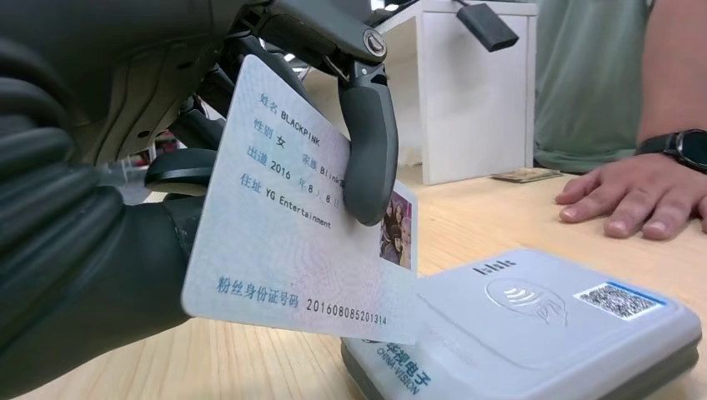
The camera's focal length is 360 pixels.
**Question:** Not the pixel distance, the real one: how far is the spot at pixel x=428, y=32 from the spot at pixel x=459, y=155?
A) 59 mm
B) 36 mm
C) 99 mm
D) 166 mm
**Answer:** D

**Question:** Camera distance of the spot at pixel x=428, y=32?
A) 44 mm
B) 206 mm
C) 448 mm
D) 95 mm
**Answer:** C

**Question:** Please tell me the depth of the spot at pixel x=508, y=76 as seen from the camera.
A) 503 mm
B) 249 mm
C) 123 mm
D) 61 mm
**Answer:** A

**Question:** What distance separates the spot at pixel x=498, y=113 from the spot at pixel x=452, y=82?
A) 89 mm
B) 58 mm
**Answer:** A

**Question:** I need the actual distance from the spot at pixel x=468, y=67 to the spot at pixel x=489, y=99, not the on-screen one.
A) 56 mm
B) 34 mm
**Answer:** A

**Question:** What depth would a depth sensor at the camera report for the spot at pixel x=459, y=155?
A) 499 mm
B) 869 mm
**Answer:** A

